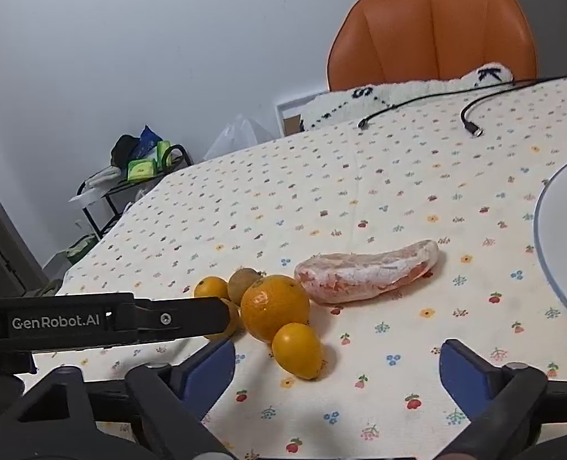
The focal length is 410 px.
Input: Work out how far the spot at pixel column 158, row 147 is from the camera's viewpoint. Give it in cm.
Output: 185.4 centimeters
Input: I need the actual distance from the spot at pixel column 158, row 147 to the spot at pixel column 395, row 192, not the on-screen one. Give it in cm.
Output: 171.2 centimeters
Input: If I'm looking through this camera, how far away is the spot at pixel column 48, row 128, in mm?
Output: 2070 millimeters
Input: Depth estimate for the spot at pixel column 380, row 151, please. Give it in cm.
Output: 40.4 centimeters
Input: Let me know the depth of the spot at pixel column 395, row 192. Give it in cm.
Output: 32.0 centimeters
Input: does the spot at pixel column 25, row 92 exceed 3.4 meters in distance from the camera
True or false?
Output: false
